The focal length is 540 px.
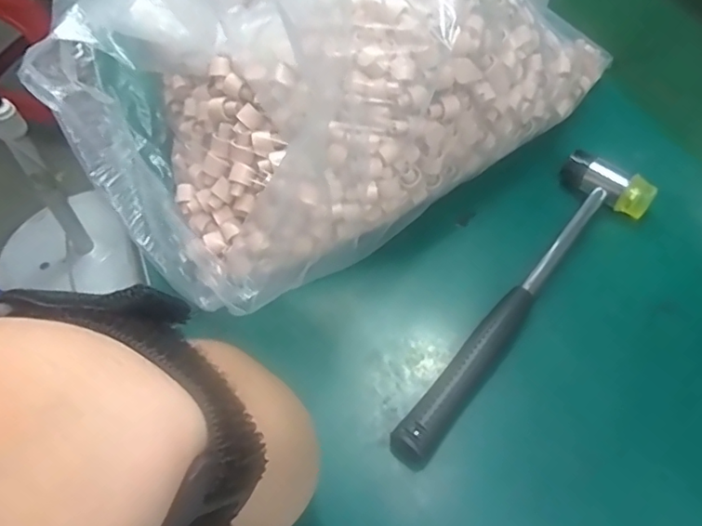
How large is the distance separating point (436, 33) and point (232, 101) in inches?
5.47

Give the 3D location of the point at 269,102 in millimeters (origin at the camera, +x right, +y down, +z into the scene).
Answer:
(-52, -103, 350)

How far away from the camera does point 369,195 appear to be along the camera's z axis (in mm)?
362

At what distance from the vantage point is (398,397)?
33.9cm

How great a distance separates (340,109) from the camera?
335 millimetres

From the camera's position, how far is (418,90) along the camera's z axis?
33.1 cm

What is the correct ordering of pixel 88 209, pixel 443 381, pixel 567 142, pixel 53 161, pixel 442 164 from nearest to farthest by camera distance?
pixel 443 381 < pixel 442 164 < pixel 567 142 < pixel 53 161 < pixel 88 209

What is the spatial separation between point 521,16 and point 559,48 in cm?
5.8

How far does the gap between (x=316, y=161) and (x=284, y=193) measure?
3.1 cm

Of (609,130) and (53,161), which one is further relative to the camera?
(53,161)

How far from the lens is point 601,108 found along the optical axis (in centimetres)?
51.0

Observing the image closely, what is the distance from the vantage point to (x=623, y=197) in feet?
1.29

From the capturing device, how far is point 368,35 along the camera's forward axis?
1.096ft

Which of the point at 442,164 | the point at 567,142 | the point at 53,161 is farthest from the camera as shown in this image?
the point at 53,161

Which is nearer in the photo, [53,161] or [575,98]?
[575,98]

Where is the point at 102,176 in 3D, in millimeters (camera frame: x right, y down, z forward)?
(-164, -58, 372)

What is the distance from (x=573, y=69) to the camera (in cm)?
44.2

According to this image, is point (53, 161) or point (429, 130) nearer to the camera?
point (429, 130)

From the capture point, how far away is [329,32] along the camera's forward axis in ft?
1.11

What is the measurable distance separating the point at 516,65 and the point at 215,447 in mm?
359

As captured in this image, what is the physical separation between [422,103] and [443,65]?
0.086 ft

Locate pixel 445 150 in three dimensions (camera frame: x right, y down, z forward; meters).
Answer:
(0.065, -0.077, 0.363)

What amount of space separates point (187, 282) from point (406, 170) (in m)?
0.17
